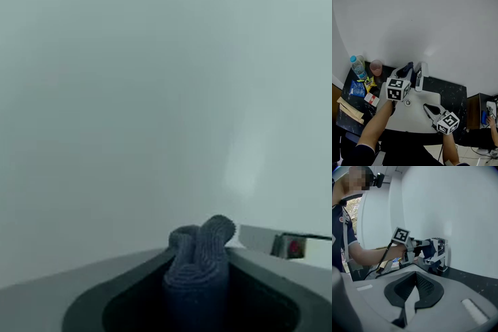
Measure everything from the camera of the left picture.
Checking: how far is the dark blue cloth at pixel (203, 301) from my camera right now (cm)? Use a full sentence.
The dark blue cloth at pixel (203, 301) is at a depth of 8.0 centimetres.
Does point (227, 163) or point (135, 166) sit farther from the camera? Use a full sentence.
Of point (227, 163) and point (135, 166), the camera is farther from point (227, 163).
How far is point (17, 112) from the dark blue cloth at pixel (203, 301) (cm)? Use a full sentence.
A straight line from point (17, 112) to the dark blue cloth at pixel (203, 301) would be 17.6 centimetres long.
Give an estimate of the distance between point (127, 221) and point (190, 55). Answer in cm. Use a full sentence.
The 3D distance between point (127, 221) and point (190, 55) comes to 16.7 centimetres.
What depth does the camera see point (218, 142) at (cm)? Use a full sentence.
The estimated depth of point (218, 142) from the camera is 19.9 centimetres.
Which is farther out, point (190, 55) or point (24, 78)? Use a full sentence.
In this photo, of point (190, 55) and point (24, 78), the more distant one is point (190, 55).
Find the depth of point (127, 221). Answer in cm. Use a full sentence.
In camera coordinates, point (127, 221) has a depth of 17.4 centimetres.
